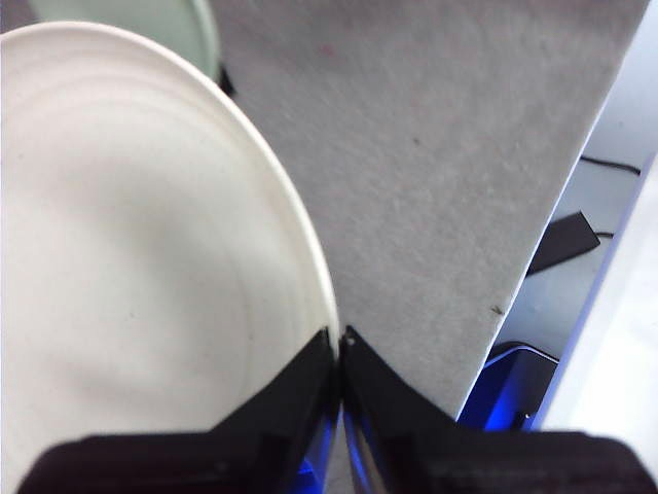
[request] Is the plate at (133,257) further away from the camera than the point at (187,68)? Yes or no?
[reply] Yes.
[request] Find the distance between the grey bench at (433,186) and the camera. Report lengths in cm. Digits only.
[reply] 40.5
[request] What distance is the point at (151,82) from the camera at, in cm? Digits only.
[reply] 14.6
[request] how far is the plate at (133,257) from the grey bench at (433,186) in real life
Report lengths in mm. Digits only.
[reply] 289
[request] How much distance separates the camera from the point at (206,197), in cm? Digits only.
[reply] 15.6
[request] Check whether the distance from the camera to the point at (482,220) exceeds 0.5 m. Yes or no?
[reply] No.
